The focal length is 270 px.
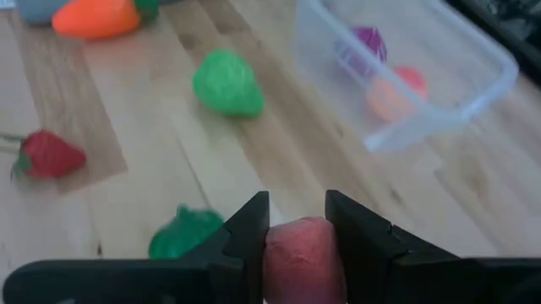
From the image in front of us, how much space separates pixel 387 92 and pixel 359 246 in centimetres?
16.3

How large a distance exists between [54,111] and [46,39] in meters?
0.085

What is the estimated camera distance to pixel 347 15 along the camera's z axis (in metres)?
0.363

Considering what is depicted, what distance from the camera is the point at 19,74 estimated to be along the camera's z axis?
229 millimetres

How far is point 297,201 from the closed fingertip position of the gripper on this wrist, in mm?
116

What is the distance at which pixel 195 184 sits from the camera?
0.700 ft

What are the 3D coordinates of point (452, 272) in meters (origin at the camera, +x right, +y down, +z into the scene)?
(0.027, 0.017, 0.040)

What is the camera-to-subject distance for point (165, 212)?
0.199 metres

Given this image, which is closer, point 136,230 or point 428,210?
point 136,230

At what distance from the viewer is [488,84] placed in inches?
9.31

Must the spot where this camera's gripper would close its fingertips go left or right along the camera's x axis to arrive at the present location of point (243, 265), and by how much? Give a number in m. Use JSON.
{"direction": "left", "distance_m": 0.016}

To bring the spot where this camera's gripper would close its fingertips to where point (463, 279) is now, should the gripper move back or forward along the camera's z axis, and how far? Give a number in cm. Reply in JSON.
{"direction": "back", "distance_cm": 7.1}

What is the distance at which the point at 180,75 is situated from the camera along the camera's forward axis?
26.1 cm

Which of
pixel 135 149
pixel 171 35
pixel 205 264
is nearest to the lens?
pixel 205 264

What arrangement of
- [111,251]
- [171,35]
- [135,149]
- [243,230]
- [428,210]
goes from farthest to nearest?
[171,35] → [428,210] → [135,149] → [111,251] → [243,230]

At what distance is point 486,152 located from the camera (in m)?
0.291

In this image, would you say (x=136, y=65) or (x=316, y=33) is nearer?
(x=316, y=33)

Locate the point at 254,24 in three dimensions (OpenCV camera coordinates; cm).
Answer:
(-2.0, -15.0, 31.8)

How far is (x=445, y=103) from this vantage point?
0.314m

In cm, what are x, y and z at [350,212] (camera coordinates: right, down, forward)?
(2.3, 1.8, 8.2)

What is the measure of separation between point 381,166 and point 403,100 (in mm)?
79

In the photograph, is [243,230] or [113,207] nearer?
[243,230]

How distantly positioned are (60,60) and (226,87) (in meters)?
0.158

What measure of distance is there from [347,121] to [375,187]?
0.236ft

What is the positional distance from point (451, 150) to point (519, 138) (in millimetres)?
103

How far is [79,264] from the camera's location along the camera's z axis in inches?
1.40

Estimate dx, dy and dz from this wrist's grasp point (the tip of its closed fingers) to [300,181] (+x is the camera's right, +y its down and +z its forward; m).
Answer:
(0.014, 0.005, 0.123)
